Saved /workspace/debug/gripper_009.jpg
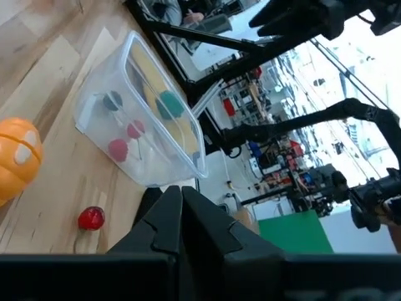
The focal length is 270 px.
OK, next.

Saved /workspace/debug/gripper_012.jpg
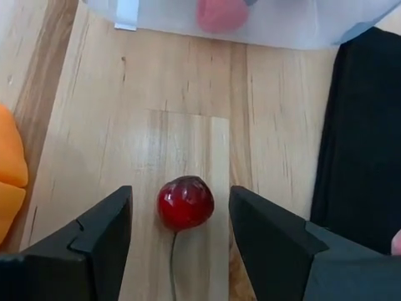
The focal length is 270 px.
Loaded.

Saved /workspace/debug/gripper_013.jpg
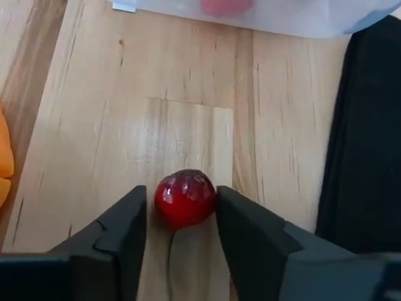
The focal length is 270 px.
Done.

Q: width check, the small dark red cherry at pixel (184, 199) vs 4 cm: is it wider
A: No
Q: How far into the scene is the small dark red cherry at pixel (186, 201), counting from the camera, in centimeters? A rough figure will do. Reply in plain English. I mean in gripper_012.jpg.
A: 10 cm from the camera.
